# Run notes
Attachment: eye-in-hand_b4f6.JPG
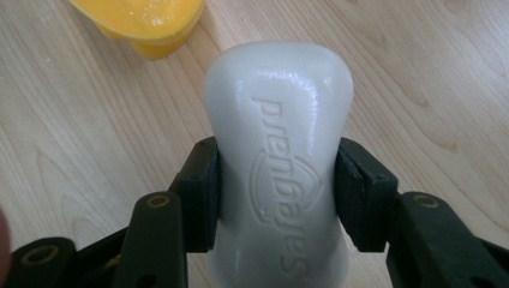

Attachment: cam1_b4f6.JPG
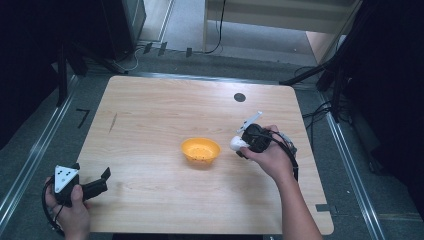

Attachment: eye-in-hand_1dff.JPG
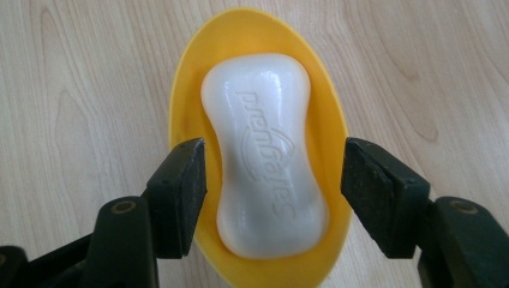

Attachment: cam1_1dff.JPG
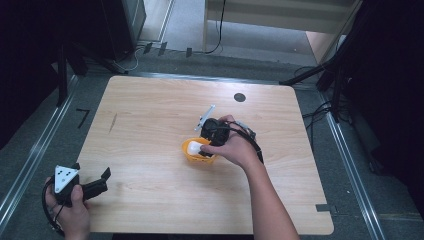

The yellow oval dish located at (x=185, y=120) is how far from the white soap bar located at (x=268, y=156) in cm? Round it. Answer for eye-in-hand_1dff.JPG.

4 cm

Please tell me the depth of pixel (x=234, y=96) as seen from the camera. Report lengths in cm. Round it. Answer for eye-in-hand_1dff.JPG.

11 cm

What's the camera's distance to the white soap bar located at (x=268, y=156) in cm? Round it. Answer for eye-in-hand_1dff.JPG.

11 cm

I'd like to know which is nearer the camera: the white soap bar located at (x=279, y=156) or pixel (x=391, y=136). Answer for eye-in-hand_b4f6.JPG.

the white soap bar located at (x=279, y=156)

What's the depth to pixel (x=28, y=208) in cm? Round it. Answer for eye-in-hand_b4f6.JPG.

16 cm

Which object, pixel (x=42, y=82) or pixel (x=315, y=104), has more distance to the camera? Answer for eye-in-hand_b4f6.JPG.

pixel (x=42, y=82)

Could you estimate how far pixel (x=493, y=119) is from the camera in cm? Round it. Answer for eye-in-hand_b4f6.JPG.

17 cm

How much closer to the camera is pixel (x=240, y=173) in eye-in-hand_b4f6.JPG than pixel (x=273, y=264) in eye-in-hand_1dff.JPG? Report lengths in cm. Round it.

3 cm

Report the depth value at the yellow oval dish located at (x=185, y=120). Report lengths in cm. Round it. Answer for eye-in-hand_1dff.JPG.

11 cm

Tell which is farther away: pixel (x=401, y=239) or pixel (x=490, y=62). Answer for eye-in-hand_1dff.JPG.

pixel (x=490, y=62)

